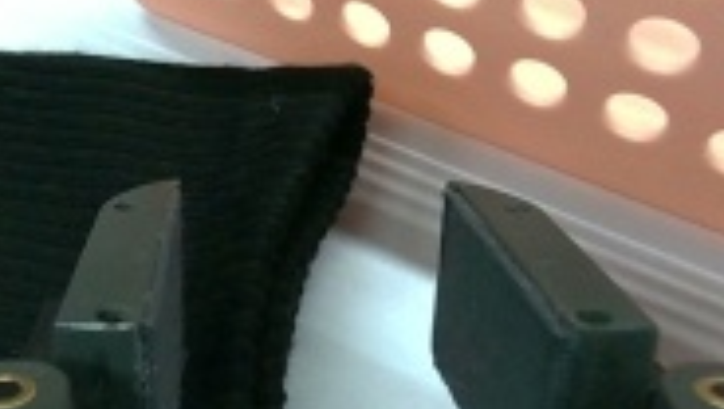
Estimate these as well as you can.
Give the depth of the point at [541, 304] relative to the camera. Use millimetres. Roughly is fine.

The camera is 80 millimetres from the point at [541, 304].

Assess if the point at [450, 253] is at a larger distance from the camera than the point at [214, 45]. Write 1 for yes and 0 for no.

0

The point at [395, 135] and the point at [576, 76]: which one is nearer to the camera?

That's the point at [576, 76].

What distance separates the point at [167, 292] from the camera, in millimetres? Roughly is fine.

83 millimetres or so.

From the camera, how far is the point at [509, 25], in millimetres? Roughly is fine.

The depth is 130 millimetres.

How far is the point at [214, 45] from the point at [450, 253], in millimetres? Roughly is fine.

I get 93 millimetres.

